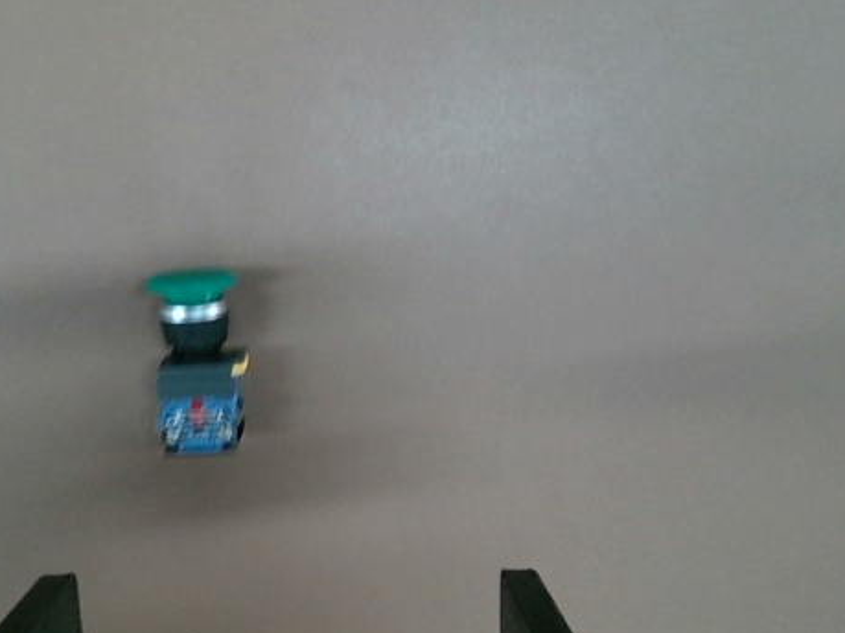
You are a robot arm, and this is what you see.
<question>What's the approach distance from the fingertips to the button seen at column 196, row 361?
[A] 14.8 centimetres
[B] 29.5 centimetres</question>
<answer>[A]</answer>
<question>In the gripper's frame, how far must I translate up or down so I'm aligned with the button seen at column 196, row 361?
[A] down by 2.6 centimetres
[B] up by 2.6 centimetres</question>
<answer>[B]</answer>
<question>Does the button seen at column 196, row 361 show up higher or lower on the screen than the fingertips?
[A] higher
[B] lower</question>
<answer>[A]</answer>
